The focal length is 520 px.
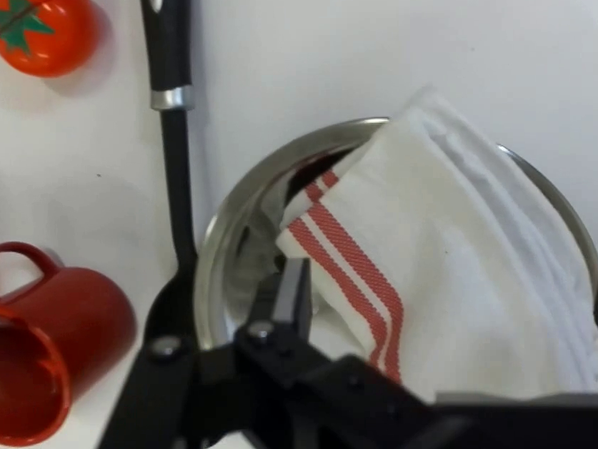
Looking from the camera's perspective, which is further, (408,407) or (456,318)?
(456,318)

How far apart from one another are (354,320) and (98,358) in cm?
17.9

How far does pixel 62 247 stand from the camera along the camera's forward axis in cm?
39.1

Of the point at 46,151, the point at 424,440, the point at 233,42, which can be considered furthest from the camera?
the point at 46,151

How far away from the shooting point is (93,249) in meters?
0.38

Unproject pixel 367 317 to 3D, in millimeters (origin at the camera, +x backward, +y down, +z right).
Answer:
(-251, 45, 33)

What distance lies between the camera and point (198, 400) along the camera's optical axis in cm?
10.4

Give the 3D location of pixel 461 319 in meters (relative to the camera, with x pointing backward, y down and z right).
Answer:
(-0.211, 0.039, 0.067)

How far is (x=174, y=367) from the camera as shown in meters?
0.10

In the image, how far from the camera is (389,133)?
218mm

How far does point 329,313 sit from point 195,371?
18.9cm

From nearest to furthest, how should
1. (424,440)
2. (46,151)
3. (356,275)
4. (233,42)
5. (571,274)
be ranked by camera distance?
(424,440), (571,274), (356,275), (233,42), (46,151)

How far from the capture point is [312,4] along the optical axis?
11.77 inches

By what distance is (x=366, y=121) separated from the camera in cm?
23.1

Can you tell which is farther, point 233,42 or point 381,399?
point 233,42

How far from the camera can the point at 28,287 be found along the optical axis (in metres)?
0.35

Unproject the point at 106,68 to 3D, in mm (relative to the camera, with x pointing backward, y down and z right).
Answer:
(-347, -99, -121)

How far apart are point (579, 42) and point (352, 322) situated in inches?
7.41

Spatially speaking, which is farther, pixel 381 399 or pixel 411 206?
pixel 411 206

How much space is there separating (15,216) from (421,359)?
1.021ft

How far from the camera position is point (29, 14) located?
302 mm

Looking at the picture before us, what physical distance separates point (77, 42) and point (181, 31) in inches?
2.39

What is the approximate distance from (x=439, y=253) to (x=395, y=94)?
4.61 inches
